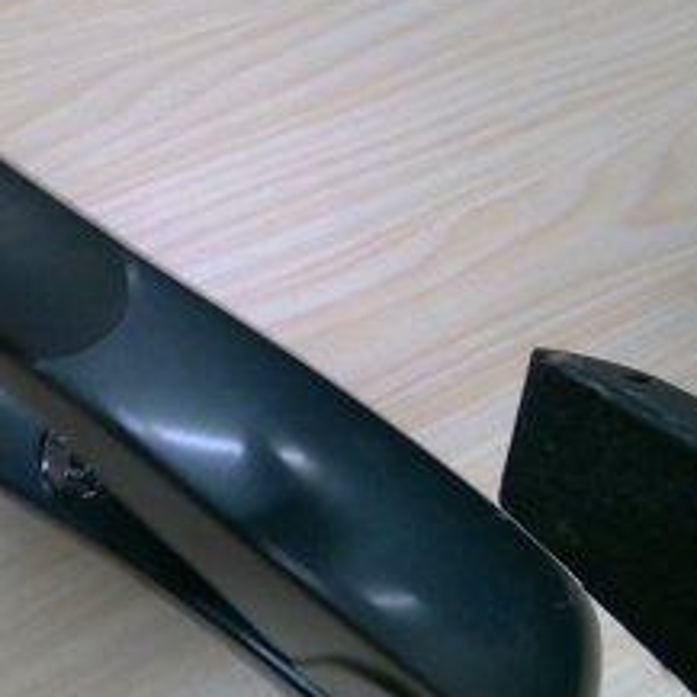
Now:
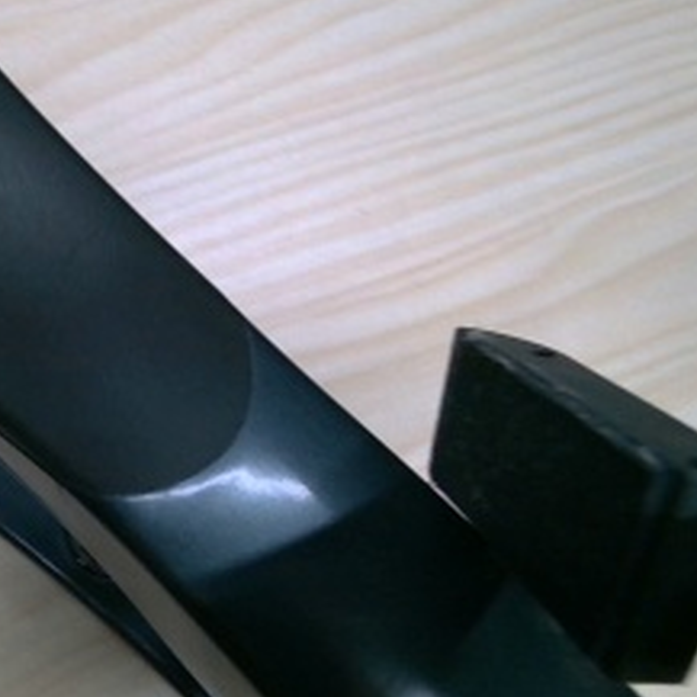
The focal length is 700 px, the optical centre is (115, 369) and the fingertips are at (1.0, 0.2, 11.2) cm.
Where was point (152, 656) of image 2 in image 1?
[149, 571]
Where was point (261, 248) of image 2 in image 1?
[186, 257]
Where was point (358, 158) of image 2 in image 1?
[262, 180]
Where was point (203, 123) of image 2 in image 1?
[133, 160]
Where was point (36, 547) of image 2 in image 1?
[27, 481]
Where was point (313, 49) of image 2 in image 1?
[220, 95]
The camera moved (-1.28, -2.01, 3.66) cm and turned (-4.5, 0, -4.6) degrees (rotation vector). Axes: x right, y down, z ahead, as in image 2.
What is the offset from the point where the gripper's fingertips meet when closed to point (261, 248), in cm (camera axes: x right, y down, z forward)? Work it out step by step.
Same point in image 1: (186, 257)
Lens distortion: small
Corrected for the turn = (186, 257) rotated by (4.5, 0, 4.6) degrees = (198, 206)
Shift in x = 198 - 261 = -63 px
Pixels from centre = 198 - 115 = 83 px
Depth = (focal length * move right - pixels from centre * move ahead) / shift = (700 * (-1.28) - 83 * 3.66) / (-63) = (-896 - 303.78) / (-63) = -1199.78 / (-63) = 19.0 cm
Right of the camera = (x - centre x) * depth / focal length = (261 - 115) * 19.0 / 700 = 4.0 cm
Down from the camera = (y - centre y) * depth / focal length = (248 - 369) * 19.0 / 700 = -3.3 cm
From the fingertips = (right, down, depth) - fingertips = (4.0, -3.3, 19.0) - (1.0, 0.2, 11.2) = (3.0, -3.5, 7.8) cm
Is that point where the fingertips would close? no
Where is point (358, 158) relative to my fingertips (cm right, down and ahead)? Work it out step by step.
Same point in image 1: (262, 180)
Lens distortion: small
Corrected for the turn = (262, 180) rotated by (4.5, 0, 4.6) degrees = (283, 133)
Shift in x = 283 - 358 = -75 px
Pixels from centre = 283 - 115 = 168 px
Depth = (focal length * move right - pixels from centre * move ahead) / shift = (700 * (-1.28) - 168 * 3.66) / (-75) = (-896 - 614.88) / (-75) = -1510.88 / (-75) = 20.1 cm
Right of the camera = (x - centre x) * depth / focal length = (358 - 115) * 20.1 / 700 = 7.0 cm
Down from the camera = (y - centre y) * depth / focal length = (158 - 369) * 20.1 / 700 = -6.1 cm
From the fingertips = (right, down, depth) - fingertips = (7.0, -6.1, 20.1) - (1.0, 0.2, 11.2) = (6.0, -6.3, 8.9) cm
Is that point where the fingertips would close? no
